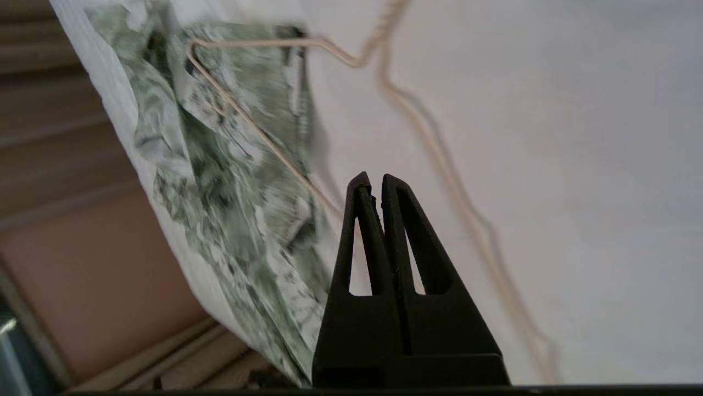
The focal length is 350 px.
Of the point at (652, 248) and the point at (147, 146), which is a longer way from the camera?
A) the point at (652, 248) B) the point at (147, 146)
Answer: B)
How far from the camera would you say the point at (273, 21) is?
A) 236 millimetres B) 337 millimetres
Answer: A)
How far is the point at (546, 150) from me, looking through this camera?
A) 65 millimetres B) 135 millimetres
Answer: B)
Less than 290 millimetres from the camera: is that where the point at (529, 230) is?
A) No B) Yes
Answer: B)
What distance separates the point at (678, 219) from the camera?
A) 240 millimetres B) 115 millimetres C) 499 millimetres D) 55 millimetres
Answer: B)
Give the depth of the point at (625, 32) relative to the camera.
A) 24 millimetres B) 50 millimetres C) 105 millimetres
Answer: C)
